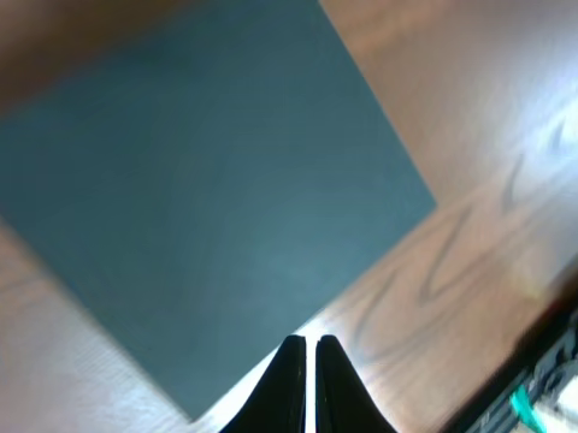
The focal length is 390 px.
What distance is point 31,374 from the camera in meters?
0.277

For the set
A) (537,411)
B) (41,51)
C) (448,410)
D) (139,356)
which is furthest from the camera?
(537,411)

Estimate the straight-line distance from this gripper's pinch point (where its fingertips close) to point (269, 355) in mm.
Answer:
162

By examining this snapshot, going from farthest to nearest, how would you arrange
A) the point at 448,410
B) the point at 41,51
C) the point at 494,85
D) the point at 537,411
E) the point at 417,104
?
the point at 537,411 → the point at 448,410 → the point at 494,85 → the point at 417,104 → the point at 41,51

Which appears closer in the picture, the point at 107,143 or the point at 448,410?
the point at 107,143

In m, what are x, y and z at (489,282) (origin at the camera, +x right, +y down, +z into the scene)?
(0.223, 0.073, 0.423)

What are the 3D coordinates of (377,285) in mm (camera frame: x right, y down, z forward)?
(85, 66, 370)

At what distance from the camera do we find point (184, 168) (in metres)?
0.212

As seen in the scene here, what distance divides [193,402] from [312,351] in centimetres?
14.6

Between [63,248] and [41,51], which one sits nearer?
[63,248]

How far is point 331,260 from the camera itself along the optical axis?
0.252 m

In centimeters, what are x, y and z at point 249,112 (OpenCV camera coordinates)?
(-2.1, -5.8, 21.9)

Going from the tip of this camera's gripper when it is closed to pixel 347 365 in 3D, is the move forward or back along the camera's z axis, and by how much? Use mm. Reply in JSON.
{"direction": "back", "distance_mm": 20}

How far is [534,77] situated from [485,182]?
4.95 inches

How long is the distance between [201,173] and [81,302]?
90 millimetres

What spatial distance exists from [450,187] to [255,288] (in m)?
0.245

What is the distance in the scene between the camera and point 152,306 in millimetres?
217

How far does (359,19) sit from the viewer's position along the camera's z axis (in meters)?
0.323

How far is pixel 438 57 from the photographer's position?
356 millimetres

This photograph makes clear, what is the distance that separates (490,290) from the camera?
0.426 m

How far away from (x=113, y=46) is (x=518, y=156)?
0.397 m

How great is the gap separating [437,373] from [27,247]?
0.396 meters

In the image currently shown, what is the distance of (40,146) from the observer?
0.616ft

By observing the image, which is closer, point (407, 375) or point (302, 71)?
point (302, 71)

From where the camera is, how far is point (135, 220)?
20.7 cm

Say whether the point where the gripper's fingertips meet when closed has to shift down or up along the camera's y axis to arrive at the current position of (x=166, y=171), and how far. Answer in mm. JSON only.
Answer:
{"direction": "up", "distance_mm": 57}

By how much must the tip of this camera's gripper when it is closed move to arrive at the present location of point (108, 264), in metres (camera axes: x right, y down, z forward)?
(-0.097, -0.009, 0.111)
